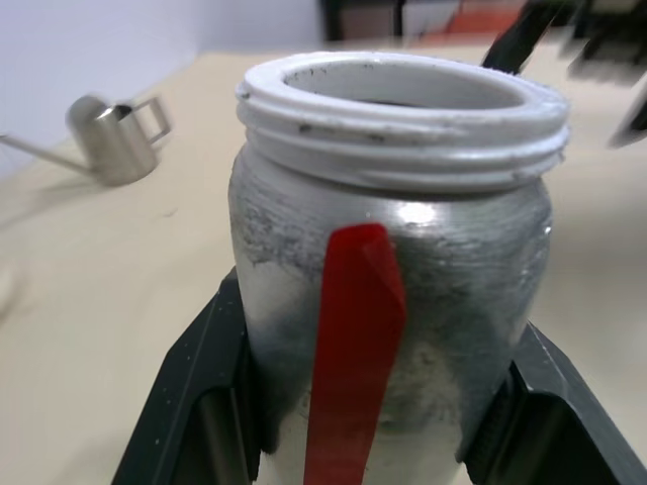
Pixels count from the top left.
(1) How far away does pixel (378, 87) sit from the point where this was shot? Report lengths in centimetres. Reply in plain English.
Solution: Pixel (378, 87) lies at roughly 7.0 cm from the camera.
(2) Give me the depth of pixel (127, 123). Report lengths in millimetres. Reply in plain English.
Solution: The camera sees pixel (127, 123) at a depth of 398 mm.
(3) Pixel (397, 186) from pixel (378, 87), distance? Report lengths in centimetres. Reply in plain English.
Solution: From pixel (397, 186) to pixel (378, 87) it is 2.8 cm.
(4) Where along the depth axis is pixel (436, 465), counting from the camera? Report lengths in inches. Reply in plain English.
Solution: Pixel (436, 465) lies at roughly 2.5 in from the camera.
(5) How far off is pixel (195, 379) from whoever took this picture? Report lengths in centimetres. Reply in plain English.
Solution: In camera coordinates, pixel (195, 379) has a depth of 5.8 cm.
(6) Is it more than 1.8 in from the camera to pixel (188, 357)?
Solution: Yes
